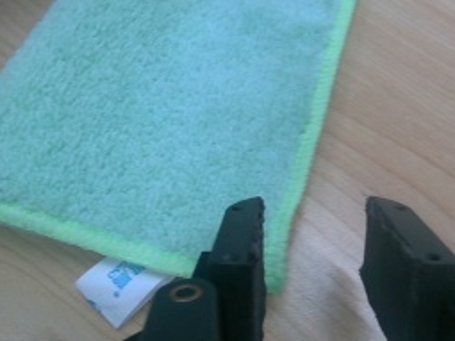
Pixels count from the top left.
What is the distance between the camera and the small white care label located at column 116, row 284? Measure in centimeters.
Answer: The depth is 13.0 centimeters.
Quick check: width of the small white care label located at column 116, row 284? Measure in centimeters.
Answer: About 1.9 centimeters.
